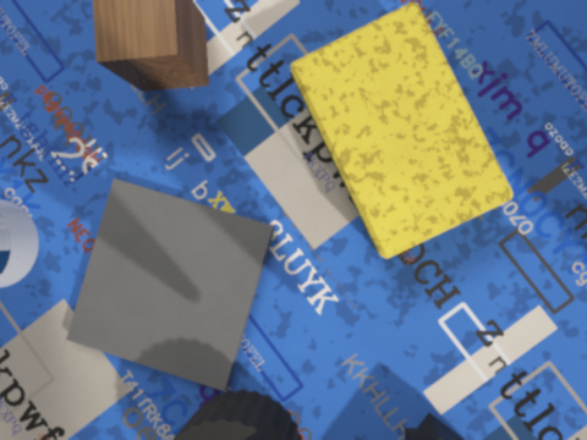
> Estimate the distance that separates the tile located at <170, 284> and the sponge located at <400, 131>. (in inches)
4.8 inches.
> Tell me the distance from the viewpoint to the sponge located at <400, 131>. (in inches)
5.7 inches.
> I'd like the distance from the camera to the cube located at <152, 43>. (in inches)
6.1 inches.
> Camera distance of the tile located at <170, 284>? (in inches)
7.1 inches.
> From the camera, how far is the spot at <519, 106>? (in inches)
6.4 inches.
> Can you tell how far the spot at <301, 347> is from the camera? (in inches)
6.9 inches.
> Which is closer: the spot at <475, 132>, the spot at <387, 397>?
The spot at <475, 132>.
> Depth to the spot at <329, 238>, please. (in inches)
6.9 inches.
